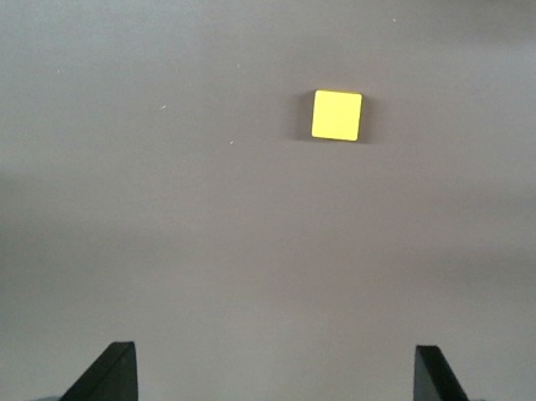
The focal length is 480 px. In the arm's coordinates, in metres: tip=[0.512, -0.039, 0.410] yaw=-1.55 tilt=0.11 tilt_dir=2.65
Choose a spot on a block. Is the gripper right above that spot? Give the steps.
Block: at (337, 109)
Going straight down, the gripper lands at: (317, 162)
Gap right in the picture ~ 0.022 m
Gap up in the picture ~ 0.066 m
Picture right, in the arm's axes = (cos(yaw), sin(yaw)) = (cos(-1.55), sin(-1.55)) = (0.021, -1.000)
Picture up, in the arm's axes = (-sin(yaw), cos(yaw)) = (1.000, 0.021)
Move = gap right * picture right + gap up * picture up = 0.022 * (0.021, -1.000) + 0.066 * (1.000, 0.021) = (0.066, -0.021) m
New position = tip + move = (0.512, -0.039) + (0.066, -0.021) = (0.578, -0.060) m
Distance to move = sqrt(0.066**2 + (-0.021)**2) = 0.069 m
Lined up (within 0.02 m)? 0.069 >= 0.02, so no
